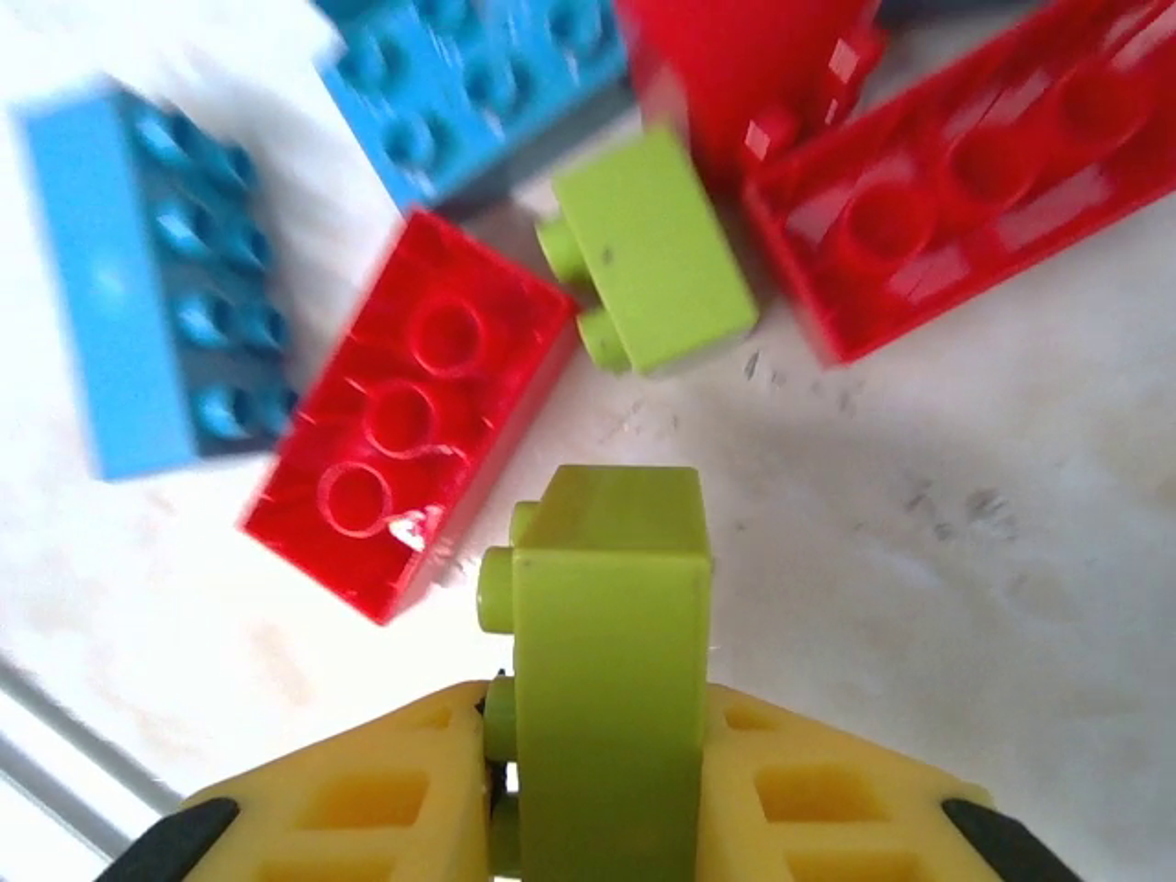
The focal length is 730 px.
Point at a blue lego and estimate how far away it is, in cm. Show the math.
Location: (157, 243)
Edges: (127, 93), (203, 458)
Size in pixels = √((203 - 127)² + (458 - 93)²) = 373 px
Physical size ≈ 6.2 cm
Depth = focal length · physical size / size in pixels = 730 · 6.2 / 373 = 12.1 cm
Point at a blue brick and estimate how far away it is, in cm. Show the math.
Location: (443, 87)
Edges: (337, 104), (590, 104)
Size in pixels = 590 - 337 = 253 px
Physical size ≈ 4.3 cm
Depth = focal length · physical size / size in pixels = 730 · 4.3 / 253 = 12.4 cm
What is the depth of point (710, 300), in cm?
10.2
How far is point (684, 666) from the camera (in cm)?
6.7
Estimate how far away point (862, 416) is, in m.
0.130
